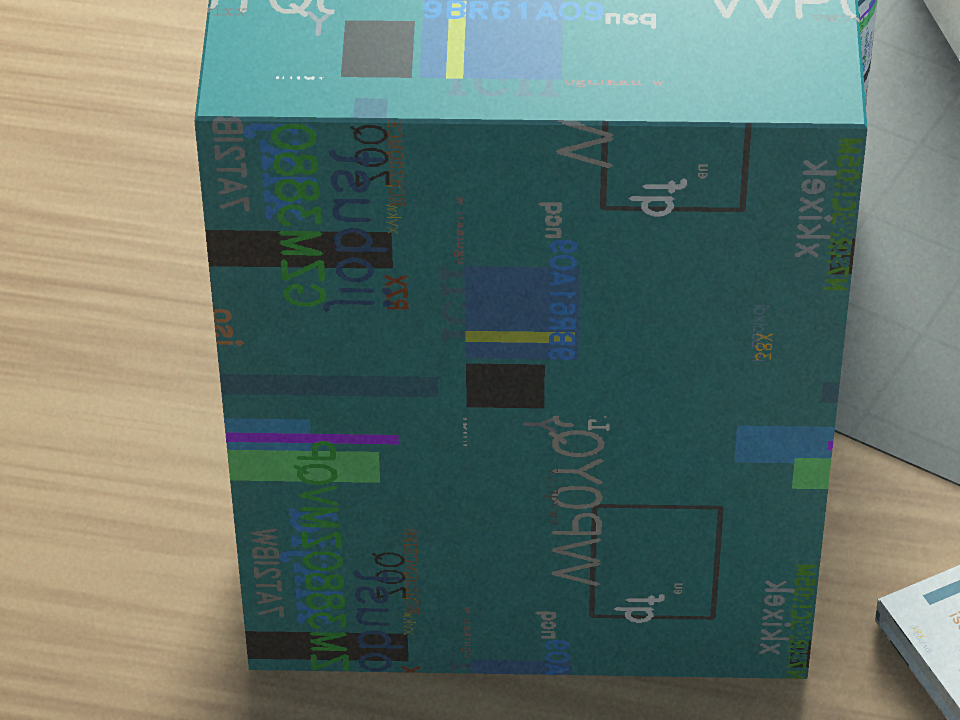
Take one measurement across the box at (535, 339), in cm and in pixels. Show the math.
Actual size ≈ 15.4 cm
Endpoints: (216, 339), (844, 339)
Size in the image = 844 − 216 = 628 px
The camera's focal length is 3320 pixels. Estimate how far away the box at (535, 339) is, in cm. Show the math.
Depth = focal length × actual size ÷ size in the image = 3320 × 15.4 ÷ 628 = 81.4 cm
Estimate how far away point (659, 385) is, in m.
0.825
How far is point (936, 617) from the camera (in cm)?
91.4
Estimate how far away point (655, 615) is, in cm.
89.5
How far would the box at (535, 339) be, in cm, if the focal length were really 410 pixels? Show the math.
Depth = focal length × actual size ÷ size in the image = 410 × 15.4 ÷ 628 = 10.1 cm
